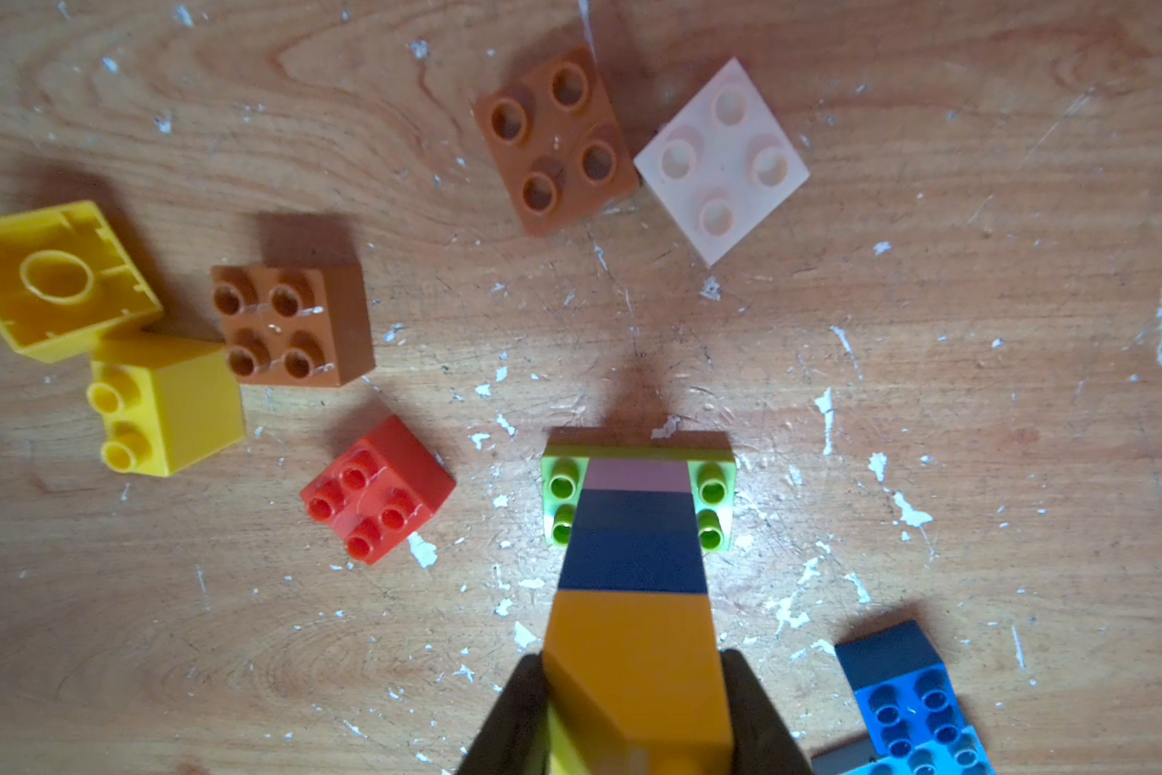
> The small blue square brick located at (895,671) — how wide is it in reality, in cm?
3.1 cm
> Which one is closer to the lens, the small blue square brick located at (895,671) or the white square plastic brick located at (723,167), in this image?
the white square plastic brick
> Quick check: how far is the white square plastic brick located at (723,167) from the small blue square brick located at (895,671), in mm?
165 mm
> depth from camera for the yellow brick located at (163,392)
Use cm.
13.5 cm
